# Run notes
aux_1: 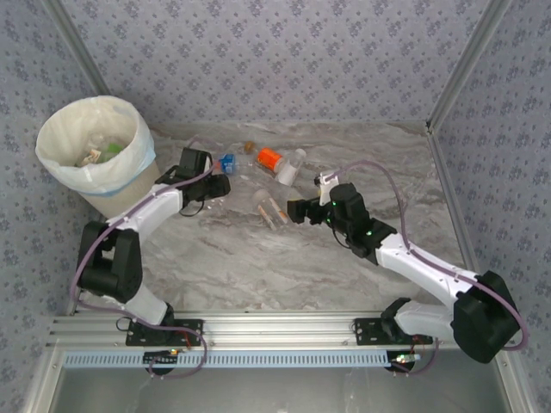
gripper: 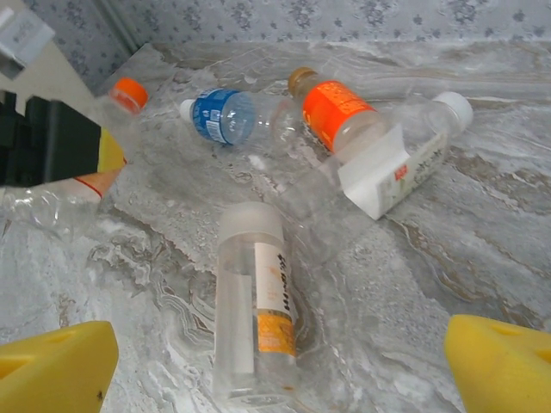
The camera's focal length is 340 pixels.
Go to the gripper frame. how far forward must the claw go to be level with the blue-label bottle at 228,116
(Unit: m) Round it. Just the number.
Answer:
0.32
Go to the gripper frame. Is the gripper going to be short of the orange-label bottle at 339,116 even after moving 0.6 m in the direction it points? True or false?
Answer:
false
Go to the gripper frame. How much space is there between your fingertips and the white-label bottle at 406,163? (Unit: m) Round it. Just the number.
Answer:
0.22
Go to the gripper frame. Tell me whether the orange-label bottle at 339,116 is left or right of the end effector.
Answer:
right
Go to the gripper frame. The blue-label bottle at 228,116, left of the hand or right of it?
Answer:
left
